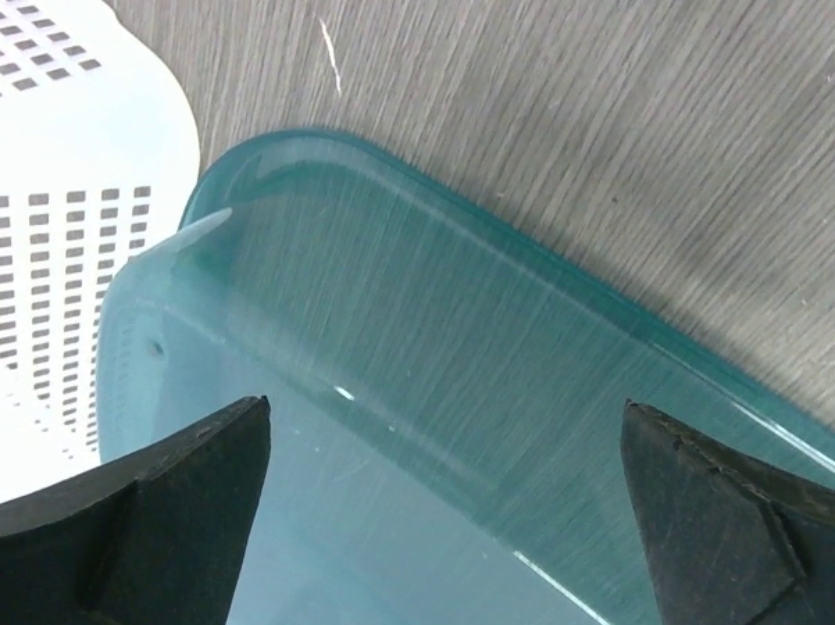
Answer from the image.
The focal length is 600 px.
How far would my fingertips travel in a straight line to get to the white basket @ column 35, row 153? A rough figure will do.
Around 0.20m.
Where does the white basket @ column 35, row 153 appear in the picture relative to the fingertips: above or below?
Above.
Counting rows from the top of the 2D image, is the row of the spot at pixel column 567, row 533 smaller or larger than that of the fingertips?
Larger.
